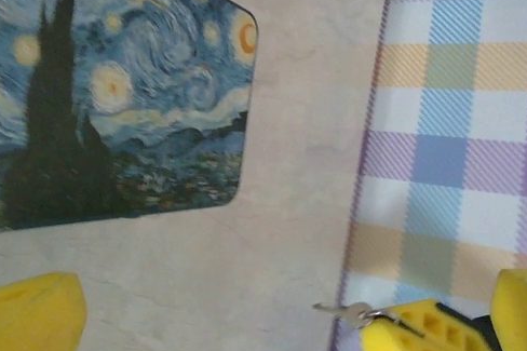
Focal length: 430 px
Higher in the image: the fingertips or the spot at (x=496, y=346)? the fingertips
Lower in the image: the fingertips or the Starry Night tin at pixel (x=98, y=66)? the fingertips
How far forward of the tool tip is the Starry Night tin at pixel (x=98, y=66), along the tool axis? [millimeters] roughly 111 mm
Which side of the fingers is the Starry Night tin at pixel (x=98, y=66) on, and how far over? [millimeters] 81 mm left
